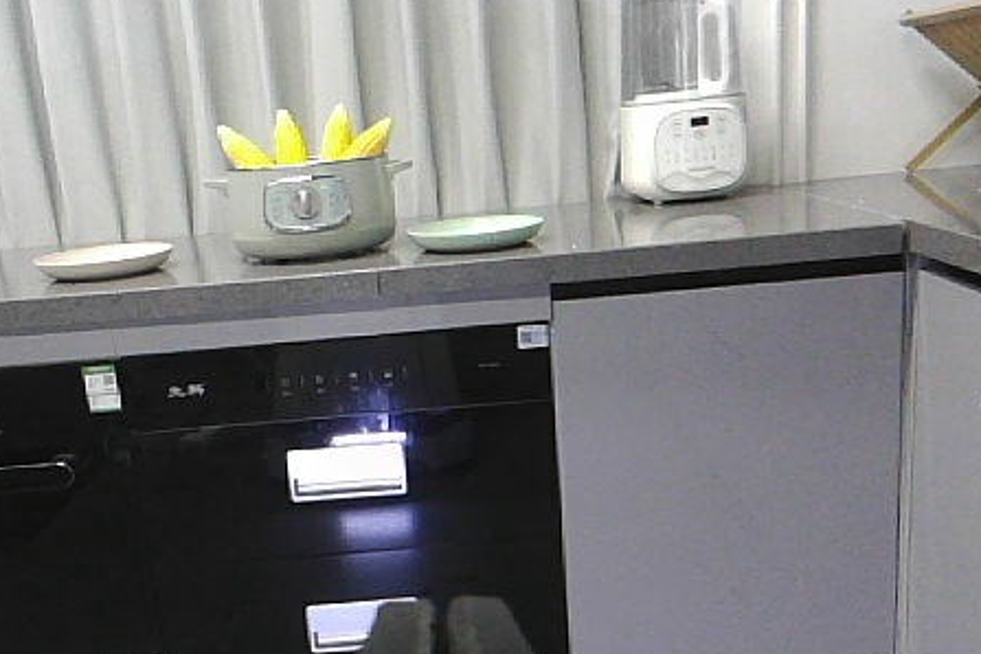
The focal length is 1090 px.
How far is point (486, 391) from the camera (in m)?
1.478
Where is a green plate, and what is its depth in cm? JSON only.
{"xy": [477, 233], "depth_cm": 147.3}
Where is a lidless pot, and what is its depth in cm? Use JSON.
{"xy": [314, 207], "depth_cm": 148.1}
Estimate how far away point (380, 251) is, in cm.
158.7
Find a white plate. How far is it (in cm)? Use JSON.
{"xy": [104, 257], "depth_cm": 162.8}
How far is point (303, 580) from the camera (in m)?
1.558
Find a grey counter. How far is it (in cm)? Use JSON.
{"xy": [729, 222], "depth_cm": 155.5}
